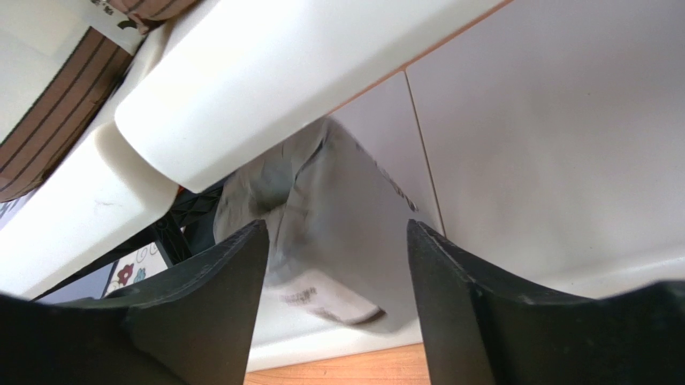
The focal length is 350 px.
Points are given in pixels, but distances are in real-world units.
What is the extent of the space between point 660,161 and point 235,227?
9.23 inches

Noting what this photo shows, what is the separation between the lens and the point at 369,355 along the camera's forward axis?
0.261 metres

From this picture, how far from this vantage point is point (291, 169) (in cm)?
18.5

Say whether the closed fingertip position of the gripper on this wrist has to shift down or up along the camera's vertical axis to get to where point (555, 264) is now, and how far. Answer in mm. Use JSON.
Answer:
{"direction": "down", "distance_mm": 24}

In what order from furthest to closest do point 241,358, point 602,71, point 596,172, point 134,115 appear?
point 602,71 > point 596,172 > point 241,358 > point 134,115

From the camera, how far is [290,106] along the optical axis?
0.063 meters

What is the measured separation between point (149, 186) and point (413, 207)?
0.207 m

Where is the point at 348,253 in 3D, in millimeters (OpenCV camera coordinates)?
(5, 30, 165)

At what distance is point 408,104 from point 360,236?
18.9 cm

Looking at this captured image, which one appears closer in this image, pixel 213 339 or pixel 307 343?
pixel 213 339

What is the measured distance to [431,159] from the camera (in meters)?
0.279

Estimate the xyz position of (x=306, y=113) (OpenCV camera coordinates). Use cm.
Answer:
(-0.6, -1.5, 6.5)

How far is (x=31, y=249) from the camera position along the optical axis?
110mm

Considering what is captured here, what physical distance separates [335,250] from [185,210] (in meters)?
0.279

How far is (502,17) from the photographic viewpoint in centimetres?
29.5

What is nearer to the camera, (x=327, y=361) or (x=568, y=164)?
(x=568, y=164)

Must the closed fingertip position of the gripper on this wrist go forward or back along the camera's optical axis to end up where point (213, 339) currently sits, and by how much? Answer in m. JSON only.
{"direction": "back", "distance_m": 0.062}

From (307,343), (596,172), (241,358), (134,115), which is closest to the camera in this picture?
(134,115)

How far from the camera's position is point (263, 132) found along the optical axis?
0.068 metres

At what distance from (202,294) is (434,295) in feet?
0.221

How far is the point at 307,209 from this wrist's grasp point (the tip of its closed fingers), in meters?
0.018

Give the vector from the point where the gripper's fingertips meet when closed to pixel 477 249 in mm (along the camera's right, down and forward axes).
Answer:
(91, 21, 72)

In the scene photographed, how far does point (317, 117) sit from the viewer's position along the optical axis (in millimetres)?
66

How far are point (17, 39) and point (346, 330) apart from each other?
9.30 inches

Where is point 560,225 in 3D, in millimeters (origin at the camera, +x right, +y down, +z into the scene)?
(129, 20, 198)

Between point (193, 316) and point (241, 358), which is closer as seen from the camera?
point (193, 316)

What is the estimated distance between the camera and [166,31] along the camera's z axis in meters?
0.106
